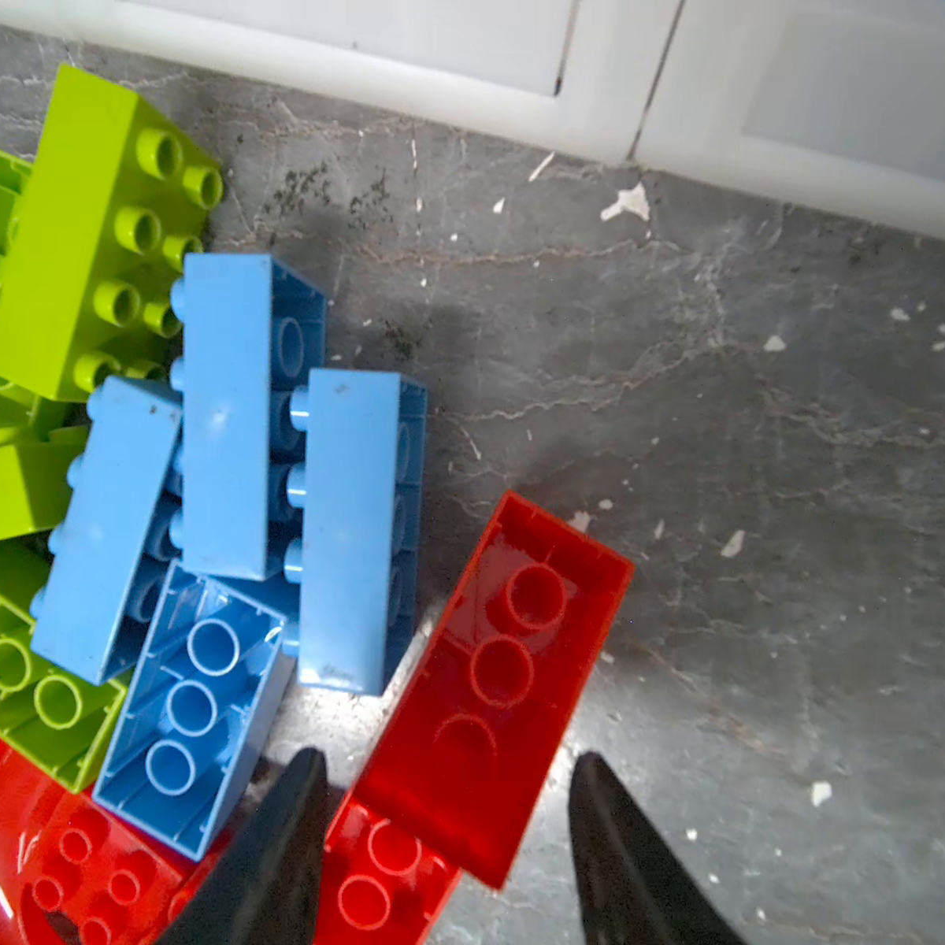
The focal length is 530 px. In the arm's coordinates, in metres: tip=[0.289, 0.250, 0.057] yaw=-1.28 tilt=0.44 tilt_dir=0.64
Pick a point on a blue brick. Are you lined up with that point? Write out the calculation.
Blue brick: pixel (91, 608)
Spot straight below the gripper: (457, 739)
Offset right in the picture ≈ -0.083 m
Offset up in the picture ≈ 0.021 m
Picture right, in the arm's axes = (cos(yaw), sin(yaw)) = (cos(-1.28), sin(-1.28)) = (0.287, -0.958)
Picture up, in the arm's axes = (-sin(yaw), cos(yaw)) = (0.958, 0.287)
Move = offset right · picture right + offset up · picture up = -0.083 · (0.287, -0.958) + 0.021 · (0.958, 0.287) = (-0.004, 0.086) m
Target = tip + move = (0.289, 0.250) + (-0.004, 0.086) = (0.285, 0.336) m
Length of the move = √((-0.004)² + 0.086²) = 0.086 m
Lined up (within 0.02 m)? 0.086 ≥ 0.02, so no
